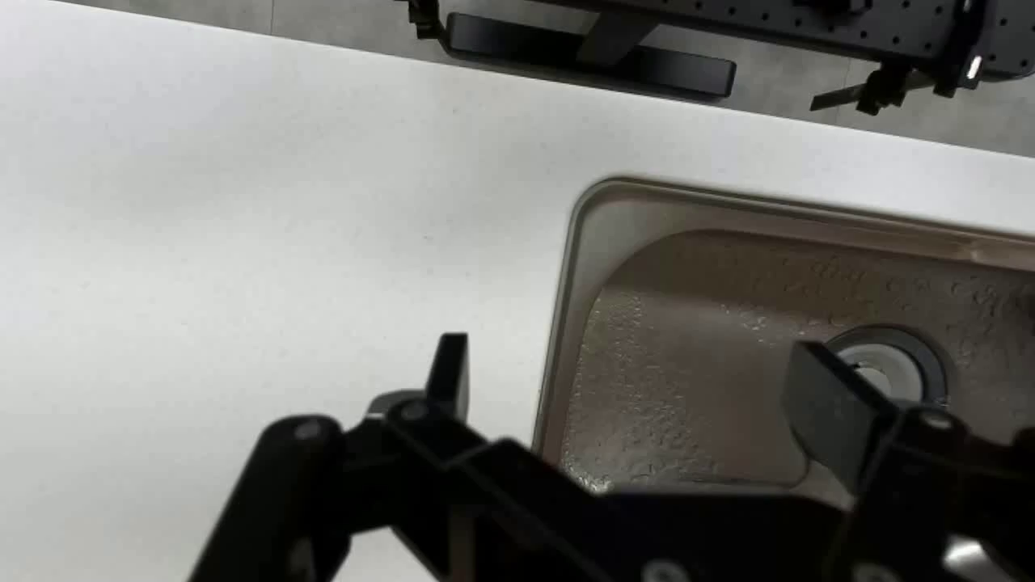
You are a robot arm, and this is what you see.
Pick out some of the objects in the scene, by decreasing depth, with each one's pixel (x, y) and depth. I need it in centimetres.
sink drain strainer: [901, 364]; 69.0 cm
stainless steel sink: [680, 313]; 66.0 cm

